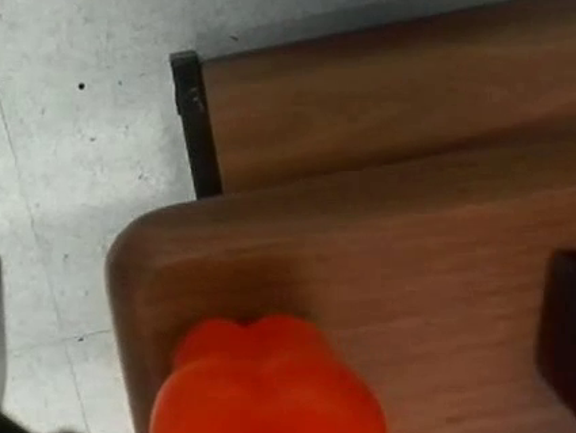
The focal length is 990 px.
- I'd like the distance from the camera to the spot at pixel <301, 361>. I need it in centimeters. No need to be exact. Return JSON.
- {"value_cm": 20}
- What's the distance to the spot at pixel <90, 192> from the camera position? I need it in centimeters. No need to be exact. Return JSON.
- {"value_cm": 102}
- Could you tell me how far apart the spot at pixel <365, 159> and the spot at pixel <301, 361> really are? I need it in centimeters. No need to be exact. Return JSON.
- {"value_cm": 76}
